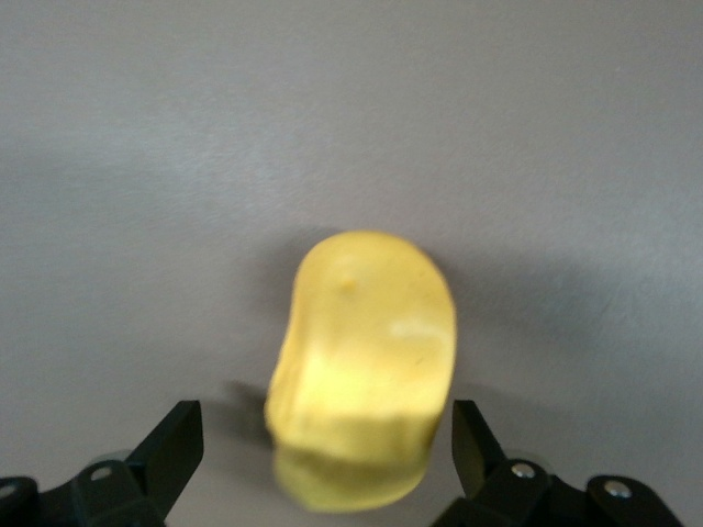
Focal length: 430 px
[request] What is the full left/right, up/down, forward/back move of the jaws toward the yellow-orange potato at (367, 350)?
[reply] right: 14 millimetres, up: 41 millimetres, back: 33 millimetres
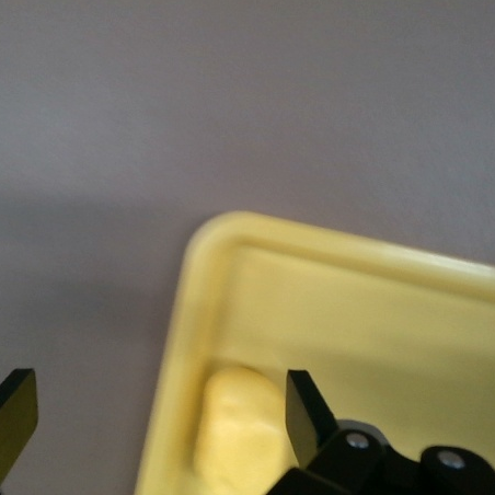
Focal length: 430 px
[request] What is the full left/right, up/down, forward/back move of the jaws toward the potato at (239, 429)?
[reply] right: 41 millimetres, down: 63 millimetres, forward: 88 millimetres
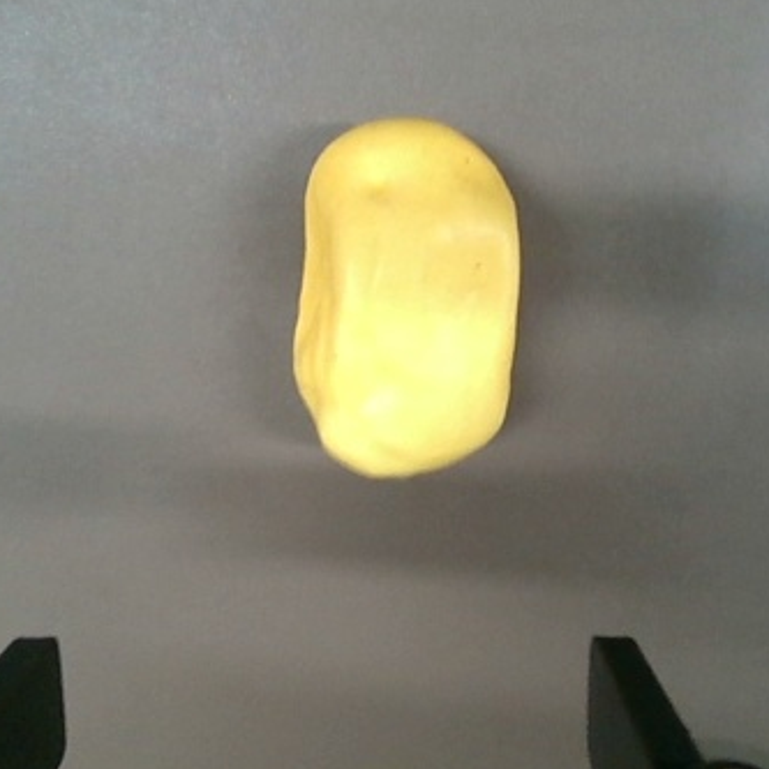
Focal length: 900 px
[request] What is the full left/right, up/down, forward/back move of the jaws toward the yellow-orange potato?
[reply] right: 16 millimetres, up: 72 millimetres, forward: 27 millimetres
